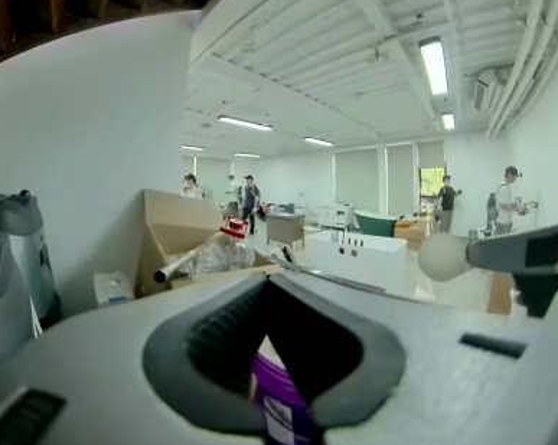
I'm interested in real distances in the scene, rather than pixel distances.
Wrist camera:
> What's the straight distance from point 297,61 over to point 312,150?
A string stretched from point 297,61 to point 312,150 would measure 3.59 metres.
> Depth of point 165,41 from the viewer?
Along the camera's viewing axis, point 165,41 is 1.01 metres out.
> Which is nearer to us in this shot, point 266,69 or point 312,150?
In the depth comparison of point 266,69 and point 312,150, the closer one is point 266,69.
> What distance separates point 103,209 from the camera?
In this image, the depth of point 103,209 is roughly 1.03 metres.
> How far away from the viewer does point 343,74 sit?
Seen from the camera, point 343,74 lies at a depth of 2.27 metres.
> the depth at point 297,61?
The distance from the camera to point 297,61 comes out to 2.00 metres.
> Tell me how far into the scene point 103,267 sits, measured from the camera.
From where the picture was taken, point 103,267 is about 1.07 metres away.
